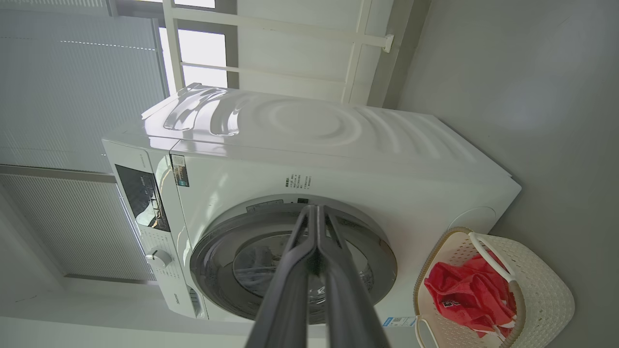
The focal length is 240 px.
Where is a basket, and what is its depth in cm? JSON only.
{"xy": [544, 298], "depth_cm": 35.7}
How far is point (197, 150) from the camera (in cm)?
44.9
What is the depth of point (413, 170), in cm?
48.2
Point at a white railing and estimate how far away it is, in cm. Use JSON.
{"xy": [175, 13], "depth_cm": 105.1}
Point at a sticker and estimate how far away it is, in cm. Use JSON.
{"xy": [179, 169], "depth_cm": 45.3}
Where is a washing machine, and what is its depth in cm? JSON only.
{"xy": [230, 156], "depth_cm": 44.9}
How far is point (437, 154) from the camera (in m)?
0.558
